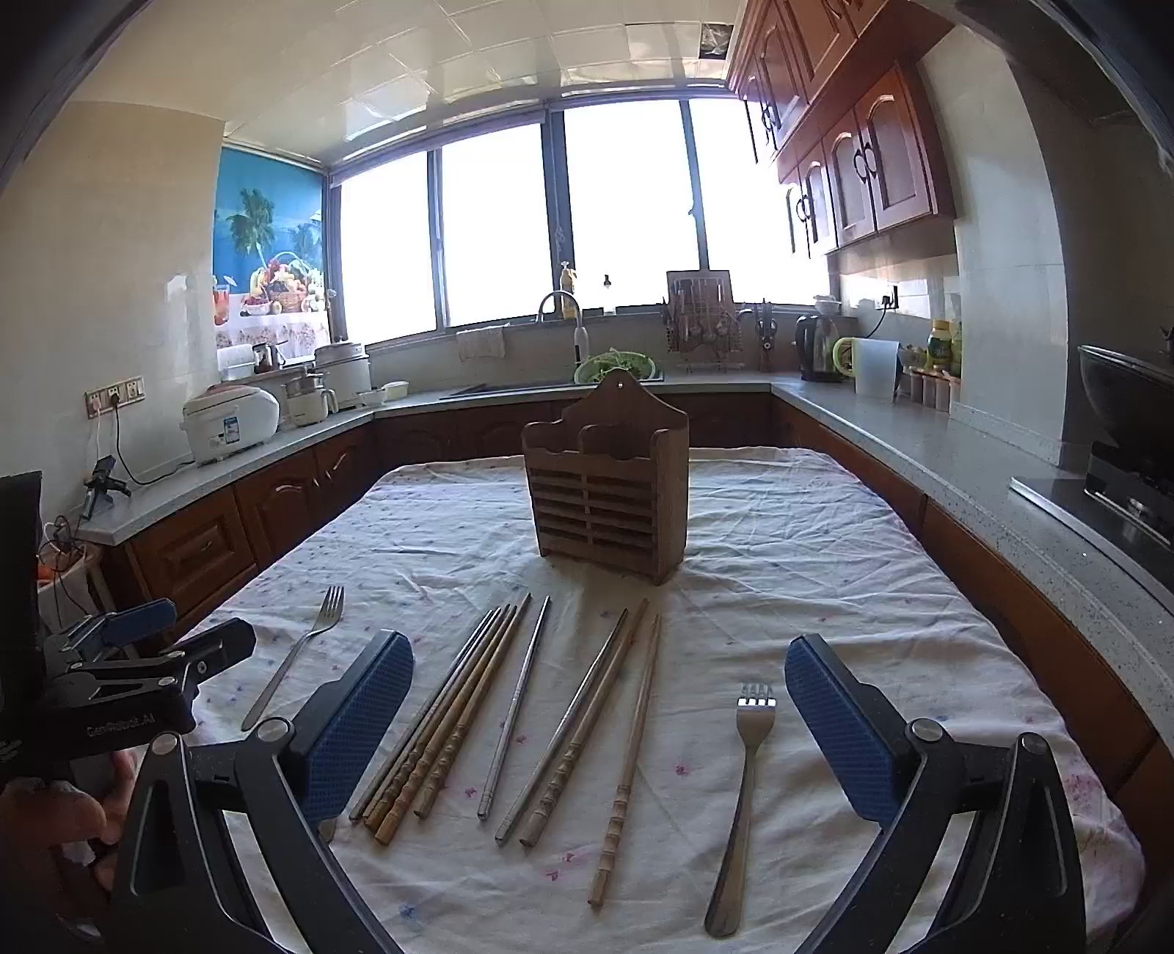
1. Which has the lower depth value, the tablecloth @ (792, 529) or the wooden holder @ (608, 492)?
the wooden holder
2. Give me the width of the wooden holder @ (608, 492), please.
0.159 m
